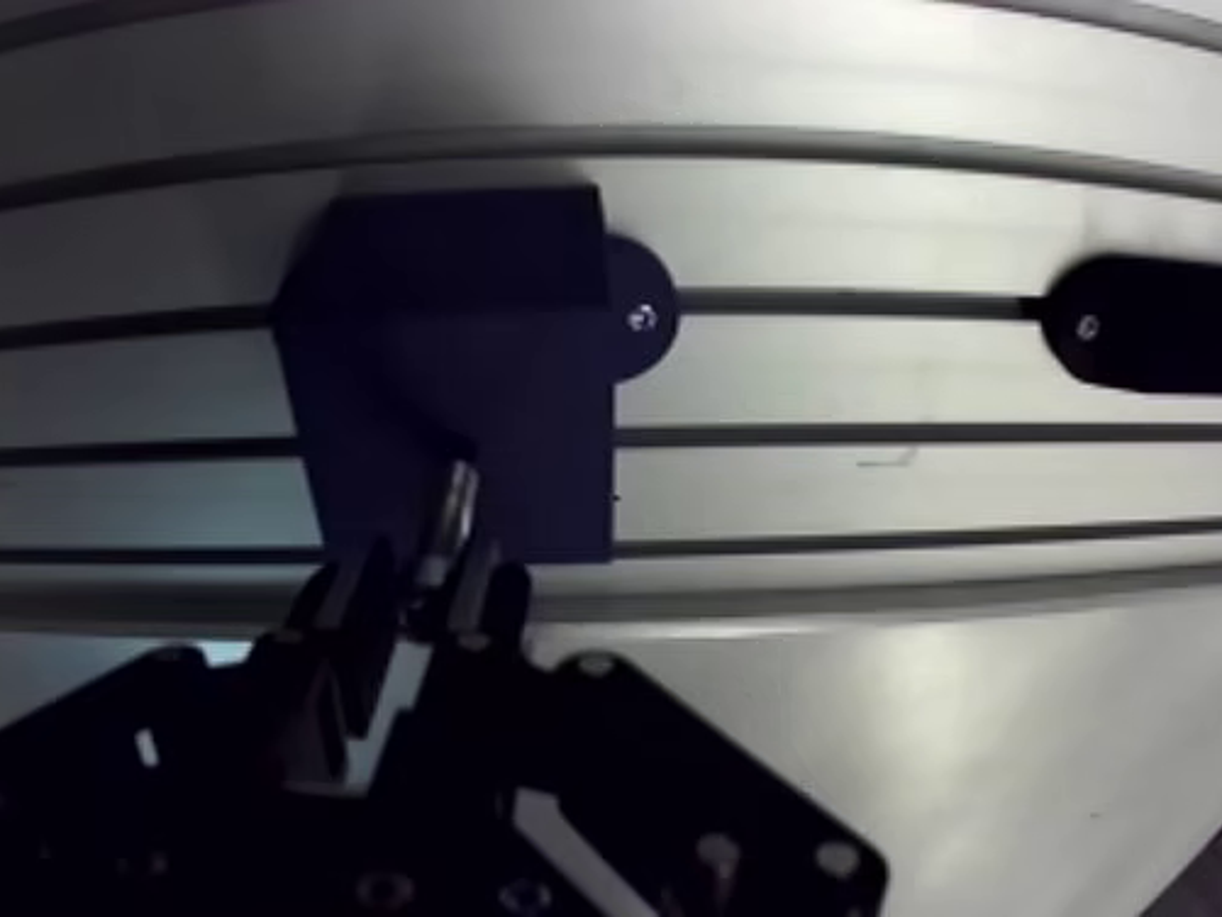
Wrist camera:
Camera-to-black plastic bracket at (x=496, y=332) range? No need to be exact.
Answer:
About 197 millimetres.
